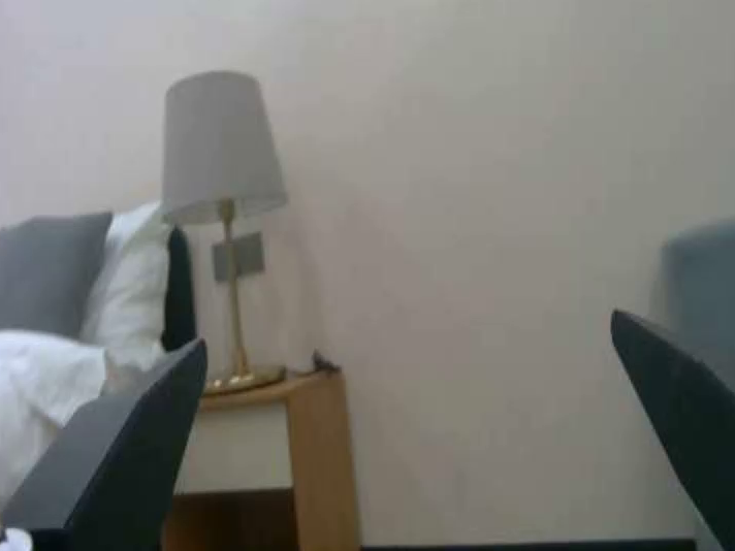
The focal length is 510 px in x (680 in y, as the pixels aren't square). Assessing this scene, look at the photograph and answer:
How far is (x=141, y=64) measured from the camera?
5.343 feet

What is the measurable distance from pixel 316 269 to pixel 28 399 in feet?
2.386

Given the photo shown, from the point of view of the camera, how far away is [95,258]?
4.590ft

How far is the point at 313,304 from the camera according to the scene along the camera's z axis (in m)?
1.467

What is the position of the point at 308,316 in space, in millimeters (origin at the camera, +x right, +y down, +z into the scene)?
(-171, 89, 1473)

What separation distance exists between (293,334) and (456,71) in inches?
28.02

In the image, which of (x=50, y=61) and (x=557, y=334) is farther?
(x=50, y=61)

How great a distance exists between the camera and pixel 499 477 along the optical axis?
1.295 meters

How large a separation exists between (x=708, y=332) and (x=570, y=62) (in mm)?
561

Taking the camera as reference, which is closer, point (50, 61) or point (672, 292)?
point (672, 292)

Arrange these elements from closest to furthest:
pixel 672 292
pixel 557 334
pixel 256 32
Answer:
pixel 672 292 < pixel 557 334 < pixel 256 32

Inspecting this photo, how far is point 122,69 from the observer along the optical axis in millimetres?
1652

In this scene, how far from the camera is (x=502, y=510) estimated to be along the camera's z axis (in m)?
1.292

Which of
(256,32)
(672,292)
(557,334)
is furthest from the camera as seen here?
(256,32)

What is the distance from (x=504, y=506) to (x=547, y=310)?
1.289ft

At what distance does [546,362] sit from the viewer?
4.119 feet

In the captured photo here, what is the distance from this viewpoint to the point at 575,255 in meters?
1.233

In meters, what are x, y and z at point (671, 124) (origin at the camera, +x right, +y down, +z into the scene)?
(0.702, -0.262, 1.163)

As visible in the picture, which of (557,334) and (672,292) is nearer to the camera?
(672,292)

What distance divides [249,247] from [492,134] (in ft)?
2.444

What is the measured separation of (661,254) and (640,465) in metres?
0.378

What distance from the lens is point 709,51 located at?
113.6cm

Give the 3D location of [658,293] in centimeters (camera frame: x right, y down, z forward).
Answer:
(67.8, 3.2, 117.4)
